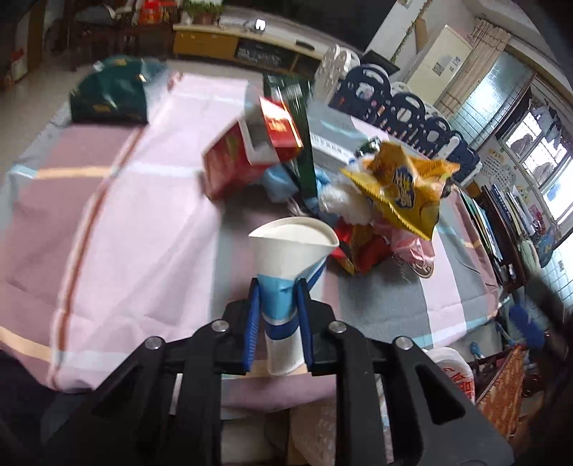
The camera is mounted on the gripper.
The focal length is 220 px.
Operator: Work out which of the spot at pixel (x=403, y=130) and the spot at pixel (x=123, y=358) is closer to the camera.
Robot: spot at pixel (x=123, y=358)
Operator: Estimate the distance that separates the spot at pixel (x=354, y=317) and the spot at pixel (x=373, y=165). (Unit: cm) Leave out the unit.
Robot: 16.0
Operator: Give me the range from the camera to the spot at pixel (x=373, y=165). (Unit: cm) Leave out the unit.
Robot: 21.4
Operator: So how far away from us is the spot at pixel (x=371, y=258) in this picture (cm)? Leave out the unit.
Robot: 21.9
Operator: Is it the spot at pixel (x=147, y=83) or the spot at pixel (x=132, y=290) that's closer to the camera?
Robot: spot at pixel (x=132, y=290)
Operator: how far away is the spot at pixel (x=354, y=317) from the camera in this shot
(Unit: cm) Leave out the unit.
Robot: 20.0
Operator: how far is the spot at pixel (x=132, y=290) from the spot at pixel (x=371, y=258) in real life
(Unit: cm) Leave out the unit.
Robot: 23.0
